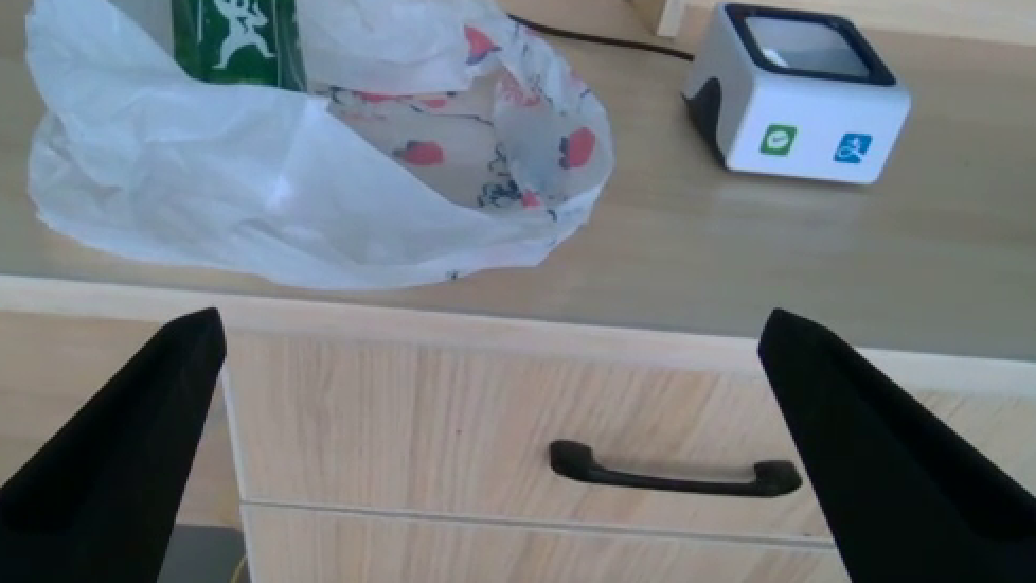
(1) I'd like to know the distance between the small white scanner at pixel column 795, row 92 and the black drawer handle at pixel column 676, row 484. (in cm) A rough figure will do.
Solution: 22cm
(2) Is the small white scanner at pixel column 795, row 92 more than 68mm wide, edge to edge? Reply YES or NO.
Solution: YES
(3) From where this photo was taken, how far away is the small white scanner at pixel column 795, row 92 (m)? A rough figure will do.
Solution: 0.38m
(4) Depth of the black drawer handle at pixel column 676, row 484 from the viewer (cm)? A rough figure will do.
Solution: 34cm
